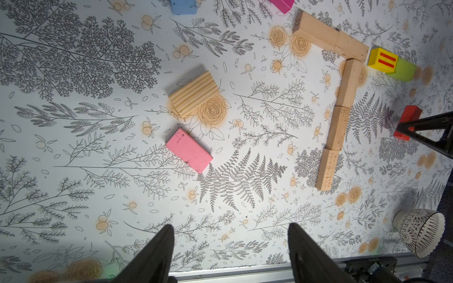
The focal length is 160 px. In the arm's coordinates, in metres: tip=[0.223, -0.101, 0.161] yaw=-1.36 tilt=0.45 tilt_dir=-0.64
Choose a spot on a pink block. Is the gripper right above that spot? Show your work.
Pink block: at (189, 150)
Going straight down, the gripper lands at: (195, 163)
Offset right in the picture ≈ -0.008 m
Offset up in the picture ≈ 0.017 m
Picture right, in the arm's axes = (cos(yaw), sin(yaw)) = (cos(-1.36), sin(-1.36)) = (0.209, -0.978)
Picture up, in the arm's axes = (-sin(yaw), cos(yaw)) = (0.978, 0.209)
Move = offset right × picture right + offset up × picture up = -0.008 × (0.209, -0.978) + 0.017 × (0.978, 0.209) = (0.015, 0.011) m
Target = tip + move = (0.223, -0.101) + (0.015, 0.011) = (0.238, -0.090) m
Distance to move = √(0.015² + 0.011²) = 0.019 m
Lined up (within 0.02 m)? 0.019 < 0.02, so yes
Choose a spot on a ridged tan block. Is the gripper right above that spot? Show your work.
Ridged tan block: at (194, 97)
Going straight down, the gripper lands at: (195, 163)
Offset right in the picture ≈ 0.001 m
Offset up in the picture ≈ 0.082 m
Picture right, in the arm's axes = (cos(yaw), sin(yaw)) = (cos(-1.36), sin(-1.36)) = (0.209, -0.978)
Picture up, in the arm's axes = (-sin(yaw), cos(yaw)) = (0.978, 0.209)
Move = offset right × picture right + offset up × picture up = 0.001 × (0.209, -0.978) + 0.082 × (0.978, 0.209) = (0.080, 0.016) m
Target = tip + move = (0.223, -0.101) + (0.080, 0.016) = (0.303, -0.085) m
Distance to move = √(0.080² + 0.016²) = 0.082 m
Lined up (within 0.02 m)? 0.082 ≥ 0.02, so no
